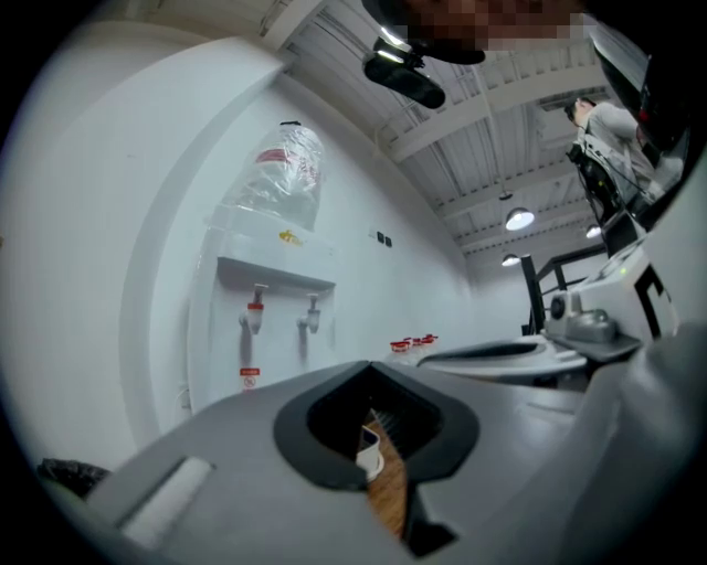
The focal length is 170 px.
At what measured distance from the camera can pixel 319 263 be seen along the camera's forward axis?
346mm

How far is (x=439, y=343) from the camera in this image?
1.322m

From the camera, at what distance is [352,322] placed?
36.65 inches

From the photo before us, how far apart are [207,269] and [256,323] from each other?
10.7cm

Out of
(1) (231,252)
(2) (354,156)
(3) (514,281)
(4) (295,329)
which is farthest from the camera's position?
(3) (514,281)

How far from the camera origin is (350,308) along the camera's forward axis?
3.095 ft

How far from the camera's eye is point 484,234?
3610 mm

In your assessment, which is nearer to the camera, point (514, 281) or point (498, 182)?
point (498, 182)

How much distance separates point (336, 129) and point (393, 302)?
1.655 meters

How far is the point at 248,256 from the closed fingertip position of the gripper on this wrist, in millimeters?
243

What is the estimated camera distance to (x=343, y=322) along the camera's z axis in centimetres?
87.5

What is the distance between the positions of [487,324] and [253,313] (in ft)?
15.653

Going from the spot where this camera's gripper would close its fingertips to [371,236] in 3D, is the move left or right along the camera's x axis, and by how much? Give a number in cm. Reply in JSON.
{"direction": "right", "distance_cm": 7.8}

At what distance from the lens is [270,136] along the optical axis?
386 mm

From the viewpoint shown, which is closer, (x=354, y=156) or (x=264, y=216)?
(x=264, y=216)

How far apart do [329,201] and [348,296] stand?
61.3cm

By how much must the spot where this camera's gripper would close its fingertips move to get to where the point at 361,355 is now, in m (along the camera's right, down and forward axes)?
(-0.001, 0.392, 0.807)

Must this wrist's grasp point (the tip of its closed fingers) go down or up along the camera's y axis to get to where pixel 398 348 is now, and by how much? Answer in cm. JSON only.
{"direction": "down", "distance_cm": 35.9}

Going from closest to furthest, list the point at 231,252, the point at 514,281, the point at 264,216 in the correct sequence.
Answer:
the point at 231,252
the point at 264,216
the point at 514,281

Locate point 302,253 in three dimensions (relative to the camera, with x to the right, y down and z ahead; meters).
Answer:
(-0.116, -0.053, 0.317)

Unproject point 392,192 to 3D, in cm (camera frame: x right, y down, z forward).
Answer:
(36.5, -99.4, 174.5)

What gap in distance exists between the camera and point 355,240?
1102mm

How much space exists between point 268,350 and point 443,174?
310.1 centimetres

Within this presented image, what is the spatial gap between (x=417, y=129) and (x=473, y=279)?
392.3 centimetres

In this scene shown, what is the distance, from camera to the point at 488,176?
214.3cm

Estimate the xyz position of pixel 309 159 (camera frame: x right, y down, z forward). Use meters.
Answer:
(-0.149, -0.354, 0.414)

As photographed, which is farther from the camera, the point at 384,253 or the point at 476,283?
the point at 476,283
